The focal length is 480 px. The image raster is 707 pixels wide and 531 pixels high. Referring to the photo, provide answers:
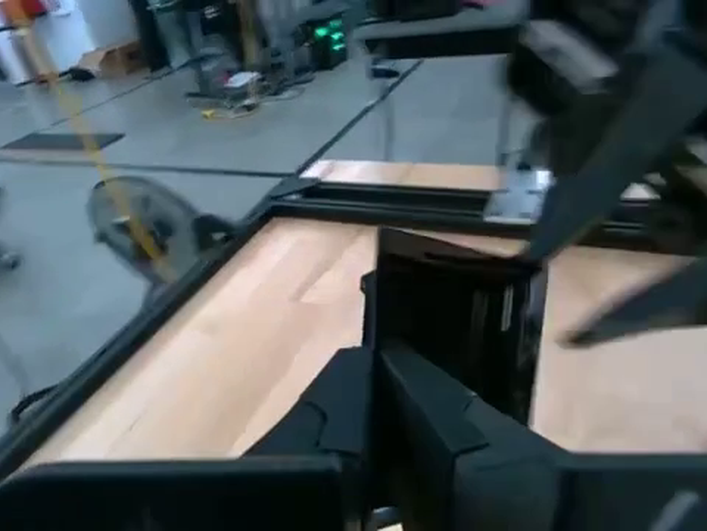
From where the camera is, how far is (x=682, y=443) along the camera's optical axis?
31.3 cm

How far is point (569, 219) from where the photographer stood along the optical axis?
0.14 m

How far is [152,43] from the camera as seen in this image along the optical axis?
17.402 ft

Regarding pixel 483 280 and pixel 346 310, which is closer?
pixel 483 280

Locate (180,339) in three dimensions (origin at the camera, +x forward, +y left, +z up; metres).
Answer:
(0.459, 0.171, -0.074)

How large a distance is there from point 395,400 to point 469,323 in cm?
4.4

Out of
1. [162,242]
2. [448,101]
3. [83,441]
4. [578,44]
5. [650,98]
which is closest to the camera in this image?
[650,98]

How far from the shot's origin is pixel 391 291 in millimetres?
113

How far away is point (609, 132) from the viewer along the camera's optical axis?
0.485 feet

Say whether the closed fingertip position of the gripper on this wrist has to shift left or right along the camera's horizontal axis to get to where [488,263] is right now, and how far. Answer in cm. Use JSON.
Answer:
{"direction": "right", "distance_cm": 3.0}

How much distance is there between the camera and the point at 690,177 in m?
0.16

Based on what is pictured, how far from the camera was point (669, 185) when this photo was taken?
0.17m

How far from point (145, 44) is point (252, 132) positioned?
9.308ft

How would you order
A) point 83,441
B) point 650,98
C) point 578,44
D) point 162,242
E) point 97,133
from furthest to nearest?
point 97,133
point 162,242
point 83,441
point 578,44
point 650,98

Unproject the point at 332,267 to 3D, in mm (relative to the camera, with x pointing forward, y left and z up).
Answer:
(524, 24, -3)

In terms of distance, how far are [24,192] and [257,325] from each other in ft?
12.00

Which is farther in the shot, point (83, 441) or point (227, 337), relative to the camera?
point (227, 337)

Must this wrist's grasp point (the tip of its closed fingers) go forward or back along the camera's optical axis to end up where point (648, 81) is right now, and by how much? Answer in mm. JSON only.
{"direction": "forward", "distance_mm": 35}

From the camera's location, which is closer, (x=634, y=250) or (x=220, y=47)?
(x=634, y=250)

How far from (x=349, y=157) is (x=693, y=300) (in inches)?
110.55

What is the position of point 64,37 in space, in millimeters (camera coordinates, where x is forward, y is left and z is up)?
(5628, 3567, 2806)

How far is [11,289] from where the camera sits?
220.9 cm

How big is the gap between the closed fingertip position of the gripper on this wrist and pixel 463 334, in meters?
0.03

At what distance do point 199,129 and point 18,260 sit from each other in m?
1.86

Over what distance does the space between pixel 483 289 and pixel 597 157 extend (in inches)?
2.29

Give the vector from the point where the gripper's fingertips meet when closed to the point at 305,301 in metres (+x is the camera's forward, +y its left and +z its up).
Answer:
(0.371, 0.052, -0.017)

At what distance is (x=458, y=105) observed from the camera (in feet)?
10.92
